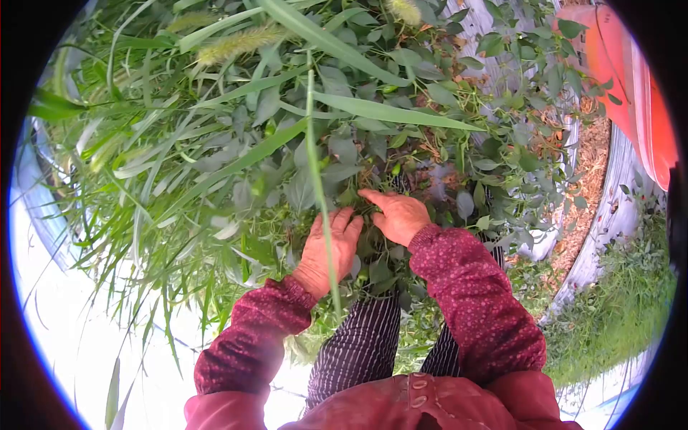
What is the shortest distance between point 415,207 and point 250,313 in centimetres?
29.8

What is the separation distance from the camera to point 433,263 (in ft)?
0.890

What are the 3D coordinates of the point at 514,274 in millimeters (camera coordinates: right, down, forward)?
(770, 267, 778)

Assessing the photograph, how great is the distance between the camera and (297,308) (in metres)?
0.273

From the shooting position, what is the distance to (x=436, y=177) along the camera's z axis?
2.003 ft

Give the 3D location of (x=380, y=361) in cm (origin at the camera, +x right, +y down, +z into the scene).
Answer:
(6.3, 27.8, 35.7)

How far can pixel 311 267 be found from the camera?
1.004ft

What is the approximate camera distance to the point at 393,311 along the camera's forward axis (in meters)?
0.404

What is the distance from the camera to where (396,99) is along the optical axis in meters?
0.317

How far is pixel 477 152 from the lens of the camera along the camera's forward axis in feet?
1.331

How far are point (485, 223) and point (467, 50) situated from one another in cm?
36.9

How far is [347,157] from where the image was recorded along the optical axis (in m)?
0.343

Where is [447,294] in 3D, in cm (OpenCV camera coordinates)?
(12.9, 10.0, 25.1)

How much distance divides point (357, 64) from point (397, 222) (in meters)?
0.238

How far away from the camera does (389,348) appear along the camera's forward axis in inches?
14.92

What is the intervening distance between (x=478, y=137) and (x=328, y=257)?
1.262ft
